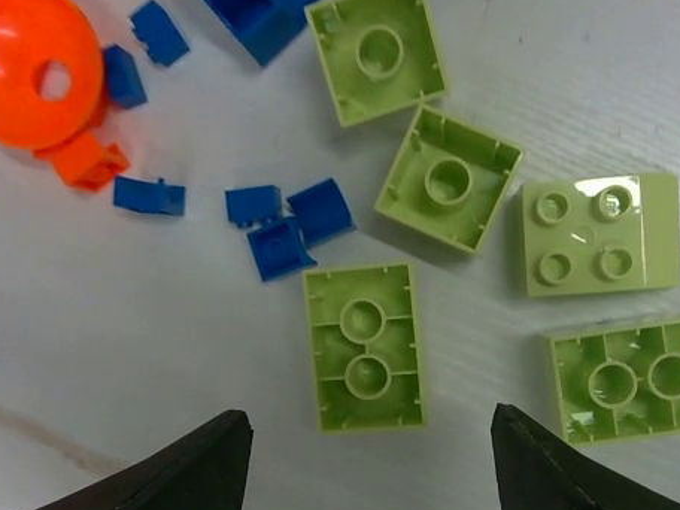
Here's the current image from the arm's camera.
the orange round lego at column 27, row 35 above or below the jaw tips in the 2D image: above
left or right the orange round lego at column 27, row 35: left
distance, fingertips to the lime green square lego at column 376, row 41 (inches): 4.0
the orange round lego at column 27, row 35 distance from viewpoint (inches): 6.9
